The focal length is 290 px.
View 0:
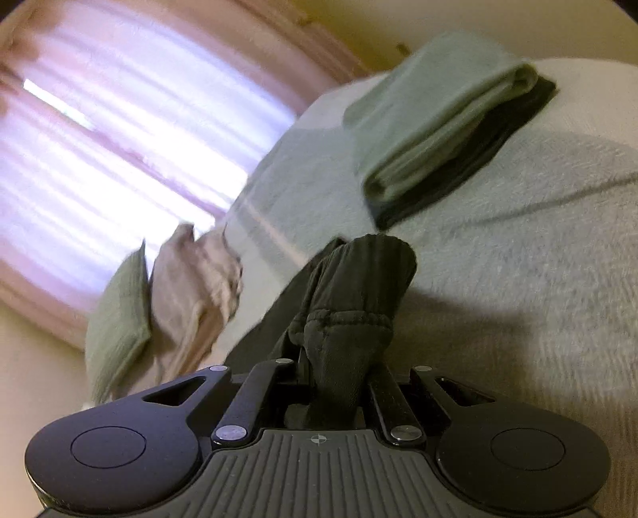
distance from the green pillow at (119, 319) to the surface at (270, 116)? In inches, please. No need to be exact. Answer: Approximately 48 inches.
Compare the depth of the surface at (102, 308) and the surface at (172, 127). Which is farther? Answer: My answer is the surface at (172, 127).
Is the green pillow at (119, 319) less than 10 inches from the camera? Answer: no
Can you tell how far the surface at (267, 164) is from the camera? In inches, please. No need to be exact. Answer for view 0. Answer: That's 39 inches.
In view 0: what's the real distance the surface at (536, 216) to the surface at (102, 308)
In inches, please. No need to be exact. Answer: It's about 37 inches.
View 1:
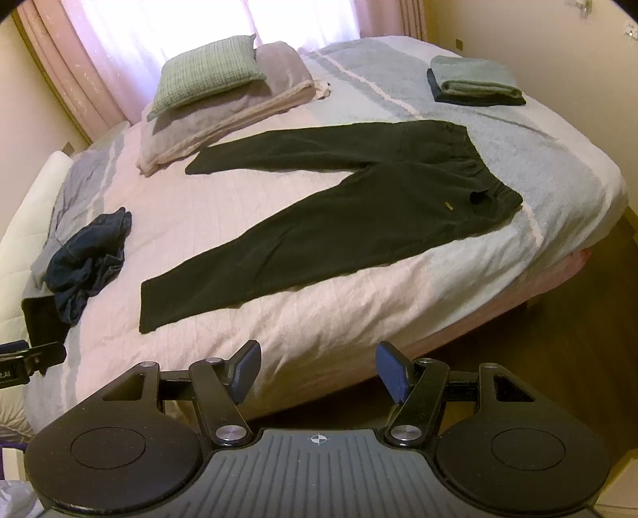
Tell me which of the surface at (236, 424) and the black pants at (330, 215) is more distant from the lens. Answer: The black pants at (330, 215), by depth.
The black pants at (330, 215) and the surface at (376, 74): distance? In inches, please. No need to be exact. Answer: The distance is about 31 inches.
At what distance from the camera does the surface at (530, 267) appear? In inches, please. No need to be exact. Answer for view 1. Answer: Its depth is about 19 inches.
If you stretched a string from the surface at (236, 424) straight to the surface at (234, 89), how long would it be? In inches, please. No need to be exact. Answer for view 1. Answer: Close to 41 inches.
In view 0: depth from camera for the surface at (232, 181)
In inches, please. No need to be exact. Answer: It's about 58 inches away.
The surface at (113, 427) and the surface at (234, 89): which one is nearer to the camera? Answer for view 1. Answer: The surface at (113, 427), it seems.
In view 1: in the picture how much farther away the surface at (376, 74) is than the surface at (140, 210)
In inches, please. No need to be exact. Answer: Something like 7 inches.
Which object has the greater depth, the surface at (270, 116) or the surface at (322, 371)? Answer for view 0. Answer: The surface at (270, 116) is deeper.
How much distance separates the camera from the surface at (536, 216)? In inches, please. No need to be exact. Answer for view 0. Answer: Roughly 8 inches.
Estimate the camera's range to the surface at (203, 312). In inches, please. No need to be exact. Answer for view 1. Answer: Roughly 21 inches from the viewpoint.
